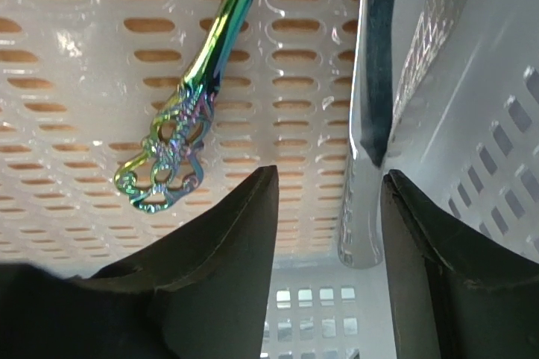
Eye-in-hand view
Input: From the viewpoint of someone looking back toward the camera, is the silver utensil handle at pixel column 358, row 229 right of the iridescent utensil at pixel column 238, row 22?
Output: no
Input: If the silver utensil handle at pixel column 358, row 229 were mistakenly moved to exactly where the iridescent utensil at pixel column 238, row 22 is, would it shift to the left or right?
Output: left
